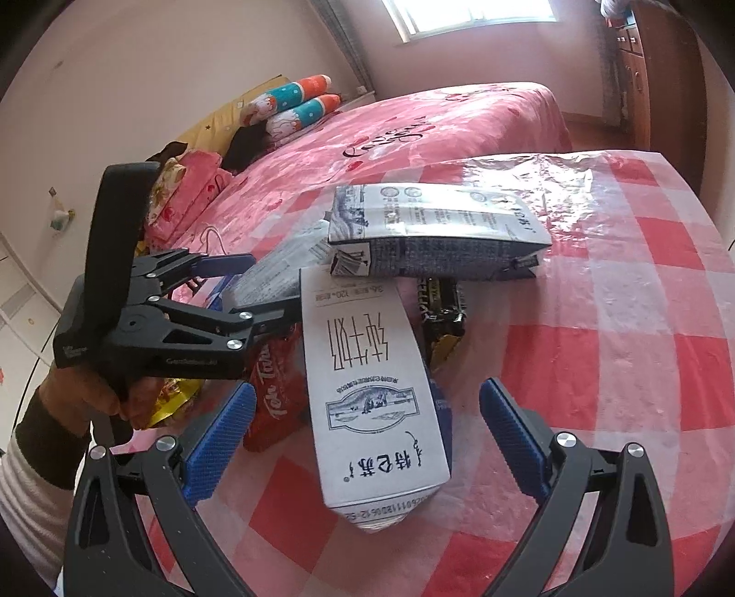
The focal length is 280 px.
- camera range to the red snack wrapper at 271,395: 16 cm
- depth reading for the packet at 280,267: 21 cm
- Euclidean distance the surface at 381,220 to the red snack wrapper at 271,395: 12 cm
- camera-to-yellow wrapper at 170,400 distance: 19 cm
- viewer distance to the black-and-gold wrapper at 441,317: 15 cm
